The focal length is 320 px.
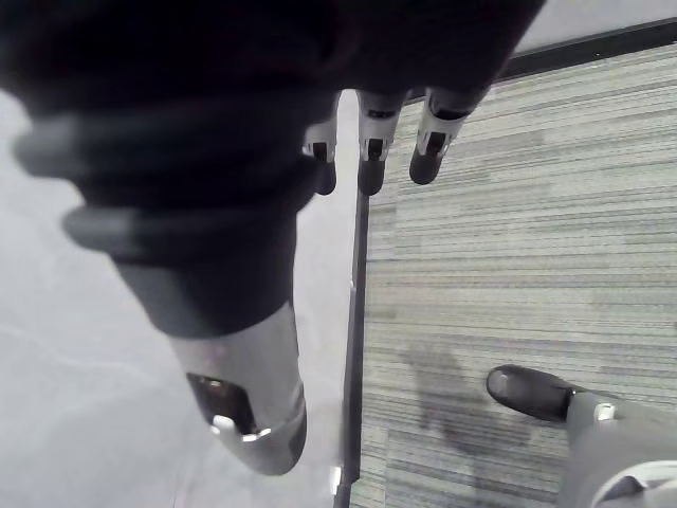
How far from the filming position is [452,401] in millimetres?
573

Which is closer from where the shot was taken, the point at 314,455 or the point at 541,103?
the point at 314,455

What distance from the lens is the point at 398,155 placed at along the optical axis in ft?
2.565

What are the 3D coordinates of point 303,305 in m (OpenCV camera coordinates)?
(-0.041, 0.061, 0.492)

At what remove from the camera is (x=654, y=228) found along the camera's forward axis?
54.2 centimetres

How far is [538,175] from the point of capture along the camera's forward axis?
64.0 cm

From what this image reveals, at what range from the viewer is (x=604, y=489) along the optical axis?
0.669ft

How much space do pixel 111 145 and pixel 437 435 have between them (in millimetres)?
649

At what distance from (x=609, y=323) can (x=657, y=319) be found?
65 millimetres

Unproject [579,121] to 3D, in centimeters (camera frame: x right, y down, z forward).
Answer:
(49.9, -28.9, 63.6)

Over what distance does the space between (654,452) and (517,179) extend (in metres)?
0.560

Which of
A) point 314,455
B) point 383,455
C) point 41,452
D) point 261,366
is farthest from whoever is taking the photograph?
point 383,455

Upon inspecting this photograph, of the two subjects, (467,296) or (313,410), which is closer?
(313,410)

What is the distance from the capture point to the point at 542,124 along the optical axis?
0.665 meters

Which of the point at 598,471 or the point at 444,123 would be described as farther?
the point at 598,471

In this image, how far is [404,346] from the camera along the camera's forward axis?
2.078 feet

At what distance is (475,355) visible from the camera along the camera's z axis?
1.910 ft

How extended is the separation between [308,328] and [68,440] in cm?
32.4

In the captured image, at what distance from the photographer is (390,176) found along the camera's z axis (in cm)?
77.1

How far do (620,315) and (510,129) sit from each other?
421 mm

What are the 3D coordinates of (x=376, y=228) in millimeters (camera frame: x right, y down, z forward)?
(107, -87, 740)

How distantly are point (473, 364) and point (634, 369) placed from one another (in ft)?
0.773

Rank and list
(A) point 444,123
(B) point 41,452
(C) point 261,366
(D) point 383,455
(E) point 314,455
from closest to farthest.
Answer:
(C) point 261,366 → (A) point 444,123 → (B) point 41,452 → (E) point 314,455 → (D) point 383,455
